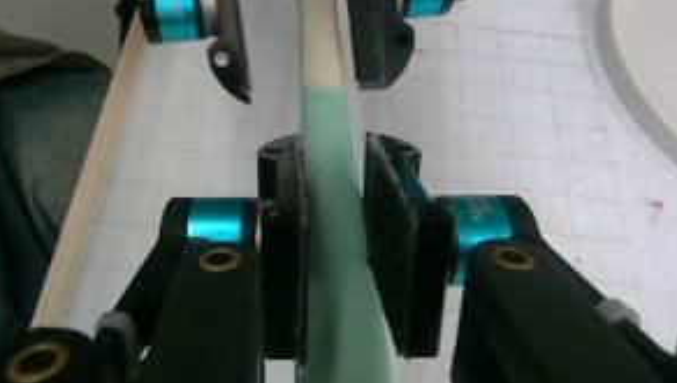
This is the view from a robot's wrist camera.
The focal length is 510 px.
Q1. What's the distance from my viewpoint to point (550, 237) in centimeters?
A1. 23.7 centimeters

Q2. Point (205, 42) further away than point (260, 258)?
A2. yes

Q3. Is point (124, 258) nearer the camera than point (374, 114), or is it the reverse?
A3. point (124, 258)

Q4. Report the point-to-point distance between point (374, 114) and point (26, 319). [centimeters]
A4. 22.5 centimeters

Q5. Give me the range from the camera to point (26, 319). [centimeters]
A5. 27.3 centimeters

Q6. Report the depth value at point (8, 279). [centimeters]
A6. 27.7 centimeters

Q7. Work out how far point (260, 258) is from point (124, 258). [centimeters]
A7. 16.1 centimeters

